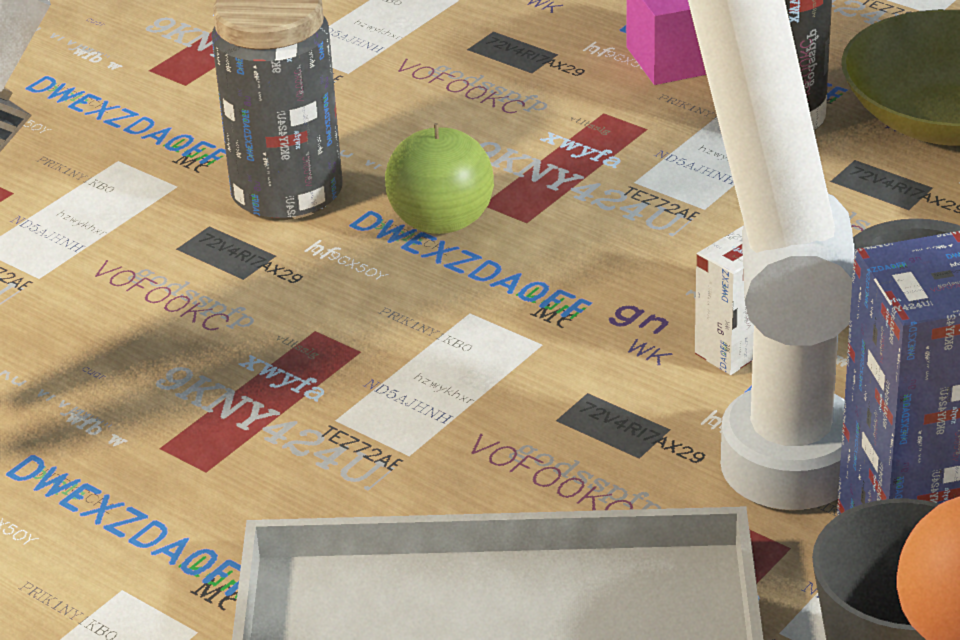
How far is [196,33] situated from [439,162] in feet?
1.08

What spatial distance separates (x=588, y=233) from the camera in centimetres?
150.7

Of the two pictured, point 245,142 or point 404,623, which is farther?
point 245,142

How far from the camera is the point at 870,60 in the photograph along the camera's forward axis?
1616 millimetres

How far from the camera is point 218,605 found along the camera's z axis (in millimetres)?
1250

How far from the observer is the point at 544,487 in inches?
51.76

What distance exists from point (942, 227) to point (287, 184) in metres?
0.40

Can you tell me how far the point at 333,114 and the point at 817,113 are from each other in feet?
1.05

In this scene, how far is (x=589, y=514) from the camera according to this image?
1.26 m

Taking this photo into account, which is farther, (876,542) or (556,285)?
(556,285)

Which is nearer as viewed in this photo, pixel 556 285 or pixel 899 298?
pixel 899 298

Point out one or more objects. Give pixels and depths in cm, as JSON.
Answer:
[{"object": "jar", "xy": [277, 105], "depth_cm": 147.5}]

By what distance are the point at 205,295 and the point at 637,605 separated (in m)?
0.38

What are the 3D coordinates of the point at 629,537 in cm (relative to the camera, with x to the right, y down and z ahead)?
(7.8, 11.4, 126.4)

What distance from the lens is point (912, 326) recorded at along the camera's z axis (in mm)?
1134

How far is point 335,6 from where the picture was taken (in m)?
1.75

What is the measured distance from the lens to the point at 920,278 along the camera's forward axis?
1161 mm

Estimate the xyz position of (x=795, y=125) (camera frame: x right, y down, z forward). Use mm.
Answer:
(153, -94, 1168)
